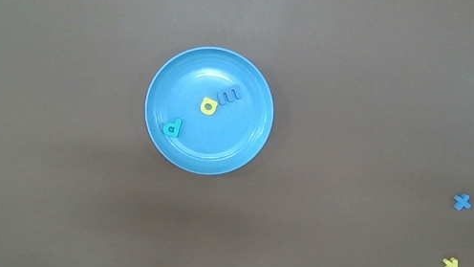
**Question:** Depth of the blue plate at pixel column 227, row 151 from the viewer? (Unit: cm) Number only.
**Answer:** 59.8

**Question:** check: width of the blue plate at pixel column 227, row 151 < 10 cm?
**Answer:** nope

